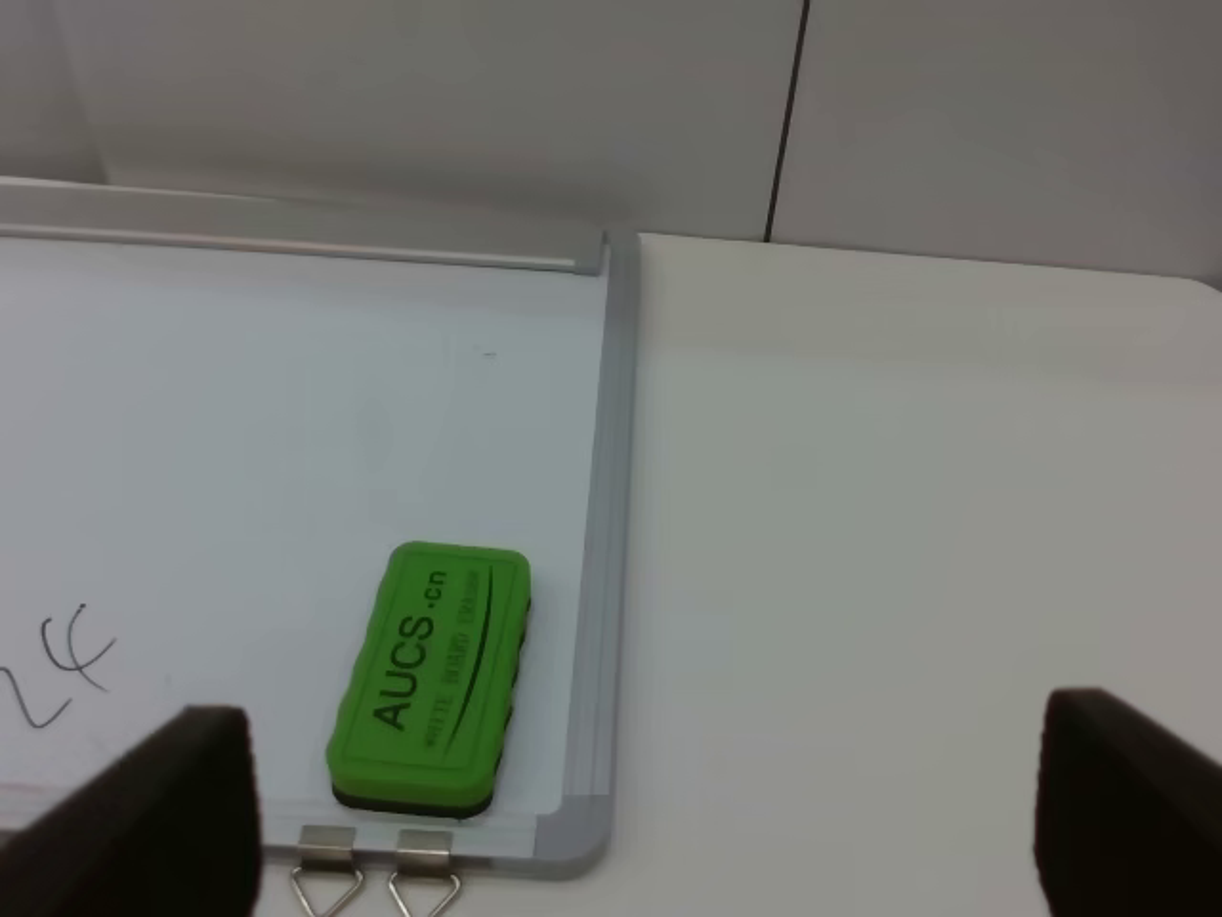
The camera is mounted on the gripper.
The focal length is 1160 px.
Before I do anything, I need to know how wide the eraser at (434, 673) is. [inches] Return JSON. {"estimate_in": 2.3}
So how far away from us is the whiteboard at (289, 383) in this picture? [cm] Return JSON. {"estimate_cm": 54.8}
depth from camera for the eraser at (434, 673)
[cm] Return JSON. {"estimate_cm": 42.1}
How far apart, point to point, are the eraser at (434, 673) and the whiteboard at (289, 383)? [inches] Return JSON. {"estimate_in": 7.6}
